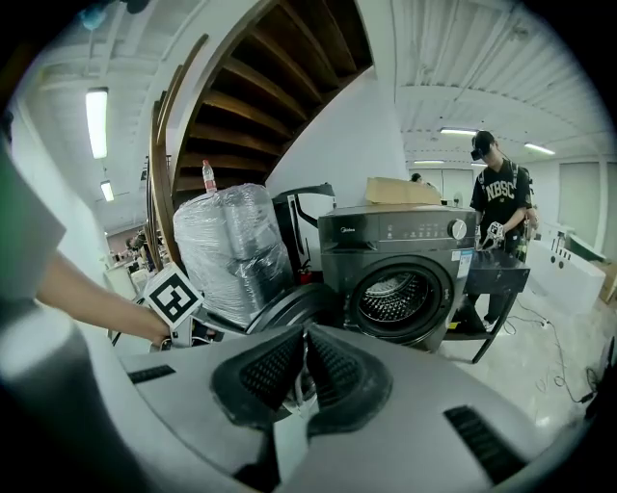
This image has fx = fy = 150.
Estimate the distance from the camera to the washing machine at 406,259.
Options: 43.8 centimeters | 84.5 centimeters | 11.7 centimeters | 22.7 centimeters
43.8 centimeters
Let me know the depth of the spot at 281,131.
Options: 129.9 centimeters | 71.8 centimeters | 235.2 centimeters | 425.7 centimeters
129.9 centimeters
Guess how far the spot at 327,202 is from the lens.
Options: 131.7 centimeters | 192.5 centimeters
131.7 centimeters
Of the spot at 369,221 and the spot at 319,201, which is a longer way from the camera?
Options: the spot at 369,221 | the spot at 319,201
the spot at 319,201
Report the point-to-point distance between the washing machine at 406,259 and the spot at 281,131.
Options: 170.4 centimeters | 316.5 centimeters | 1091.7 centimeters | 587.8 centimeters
170.4 centimeters
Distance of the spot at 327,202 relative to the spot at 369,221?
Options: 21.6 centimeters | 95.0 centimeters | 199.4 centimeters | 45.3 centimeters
95.0 centimeters
